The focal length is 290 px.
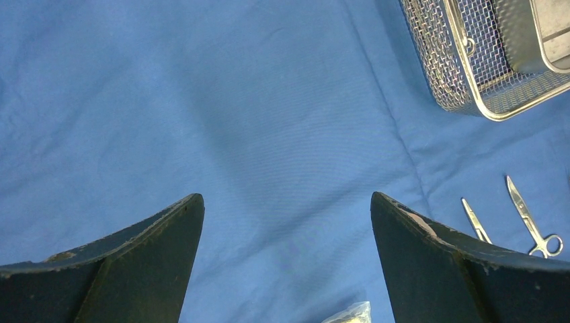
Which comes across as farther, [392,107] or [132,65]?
[392,107]

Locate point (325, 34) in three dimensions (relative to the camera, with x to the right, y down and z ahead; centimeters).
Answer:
(3.6, -12.7, 28.9)

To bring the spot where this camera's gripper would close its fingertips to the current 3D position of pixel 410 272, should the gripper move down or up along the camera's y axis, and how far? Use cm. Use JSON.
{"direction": "down", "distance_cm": 1.9}

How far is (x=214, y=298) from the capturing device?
1.020 feet

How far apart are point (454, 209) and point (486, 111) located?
0.133 m

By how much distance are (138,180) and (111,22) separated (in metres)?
0.146

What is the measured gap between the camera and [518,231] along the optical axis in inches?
13.93

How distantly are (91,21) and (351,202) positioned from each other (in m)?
0.304

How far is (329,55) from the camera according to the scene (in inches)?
11.52

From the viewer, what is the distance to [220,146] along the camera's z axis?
29.0 centimetres

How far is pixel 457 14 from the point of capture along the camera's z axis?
0.773 feet

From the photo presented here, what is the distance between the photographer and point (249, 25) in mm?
278

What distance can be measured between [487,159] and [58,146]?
1.475 ft

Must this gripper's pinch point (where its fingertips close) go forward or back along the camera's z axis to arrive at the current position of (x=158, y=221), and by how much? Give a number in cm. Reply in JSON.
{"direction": "back", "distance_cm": 4.8}

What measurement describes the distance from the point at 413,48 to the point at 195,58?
8.75 inches

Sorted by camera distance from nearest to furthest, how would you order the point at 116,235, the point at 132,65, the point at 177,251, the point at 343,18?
the point at 116,235 < the point at 177,251 < the point at 132,65 < the point at 343,18

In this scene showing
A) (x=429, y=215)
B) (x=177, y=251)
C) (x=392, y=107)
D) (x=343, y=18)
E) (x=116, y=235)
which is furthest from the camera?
(x=429, y=215)

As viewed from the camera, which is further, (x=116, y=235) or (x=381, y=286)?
(x=381, y=286)

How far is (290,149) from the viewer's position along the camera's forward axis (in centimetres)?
30.0

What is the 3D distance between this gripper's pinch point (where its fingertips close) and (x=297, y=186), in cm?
15.8

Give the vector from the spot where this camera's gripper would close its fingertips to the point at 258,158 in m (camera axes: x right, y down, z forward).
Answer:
(-0.030, -0.023, 0.148)

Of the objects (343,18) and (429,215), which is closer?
(343,18)

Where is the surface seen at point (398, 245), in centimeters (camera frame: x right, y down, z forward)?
(4.1, 3.2, 11.0)

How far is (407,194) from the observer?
0.325 meters

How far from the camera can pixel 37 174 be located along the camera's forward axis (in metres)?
0.270

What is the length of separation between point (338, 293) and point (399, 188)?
0.452ft

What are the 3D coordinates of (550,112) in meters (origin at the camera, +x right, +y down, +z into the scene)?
(0.305, -0.059, 0.336)
